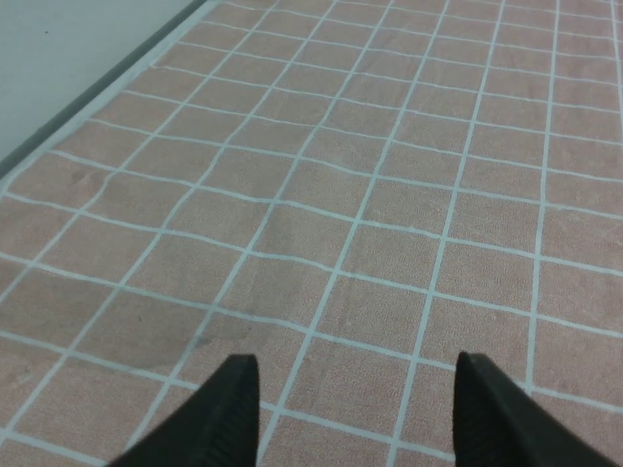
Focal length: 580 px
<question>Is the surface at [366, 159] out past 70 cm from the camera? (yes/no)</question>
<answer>no</answer>
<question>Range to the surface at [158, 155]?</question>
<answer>About 35.9 cm from the camera.</answer>
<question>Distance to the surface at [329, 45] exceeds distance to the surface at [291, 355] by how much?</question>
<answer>Approximately 21.8 cm.</answer>
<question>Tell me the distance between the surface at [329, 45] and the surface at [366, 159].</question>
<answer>Around 15.5 cm, point to point.</answer>
